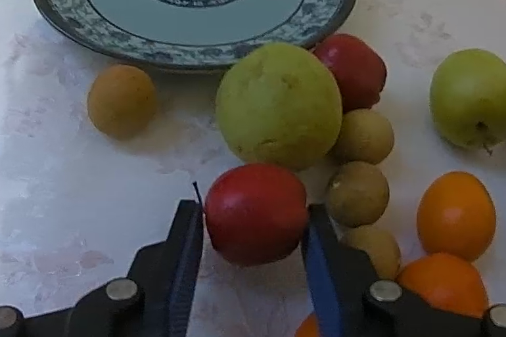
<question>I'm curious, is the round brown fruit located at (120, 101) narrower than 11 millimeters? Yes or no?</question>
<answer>no</answer>
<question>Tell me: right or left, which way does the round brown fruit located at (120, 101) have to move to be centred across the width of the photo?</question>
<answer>right</answer>
